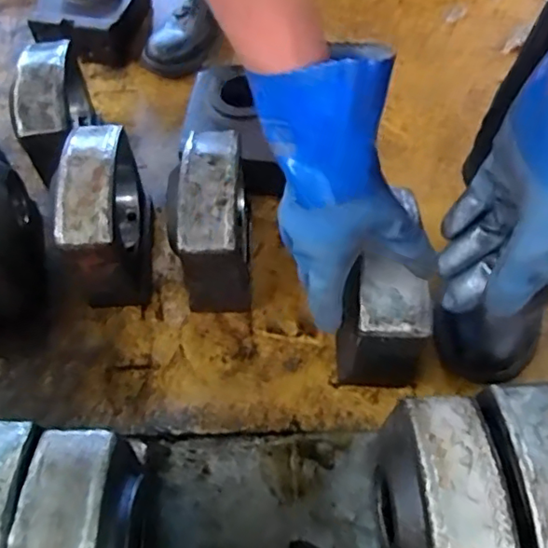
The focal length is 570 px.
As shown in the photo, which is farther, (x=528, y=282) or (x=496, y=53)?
(x=496, y=53)

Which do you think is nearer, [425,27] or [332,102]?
[332,102]

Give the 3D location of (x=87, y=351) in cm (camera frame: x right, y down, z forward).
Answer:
(-22.8, 9.3, 68.7)

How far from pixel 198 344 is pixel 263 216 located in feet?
0.669

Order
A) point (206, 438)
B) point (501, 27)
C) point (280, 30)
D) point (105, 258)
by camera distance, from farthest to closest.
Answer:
point (501, 27), point (206, 438), point (105, 258), point (280, 30)

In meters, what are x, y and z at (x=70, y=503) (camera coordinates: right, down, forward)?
(-0.153, 0.169, 0.433)

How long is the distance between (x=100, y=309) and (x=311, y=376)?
0.276 meters

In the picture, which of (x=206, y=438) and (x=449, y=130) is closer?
(x=206, y=438)

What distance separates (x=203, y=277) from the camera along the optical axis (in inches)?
24.50

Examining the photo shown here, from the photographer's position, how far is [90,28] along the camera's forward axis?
87.4cm

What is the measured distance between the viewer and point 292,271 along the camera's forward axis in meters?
0.739

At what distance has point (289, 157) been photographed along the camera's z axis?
431mm

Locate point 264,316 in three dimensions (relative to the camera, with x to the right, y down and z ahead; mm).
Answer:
(-14, 50, 709)

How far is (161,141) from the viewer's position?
849 mm

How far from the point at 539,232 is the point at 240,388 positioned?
0.423 metres

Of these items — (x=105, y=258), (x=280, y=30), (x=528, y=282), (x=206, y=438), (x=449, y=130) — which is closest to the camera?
(x=528, y=282)

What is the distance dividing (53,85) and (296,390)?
459mm

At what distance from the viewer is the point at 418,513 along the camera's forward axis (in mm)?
445

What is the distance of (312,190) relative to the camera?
1.424ft

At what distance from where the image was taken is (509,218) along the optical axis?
392 mm

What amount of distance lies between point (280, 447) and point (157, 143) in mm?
476

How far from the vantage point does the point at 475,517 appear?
43.9cm

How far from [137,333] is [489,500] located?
42.0 cm
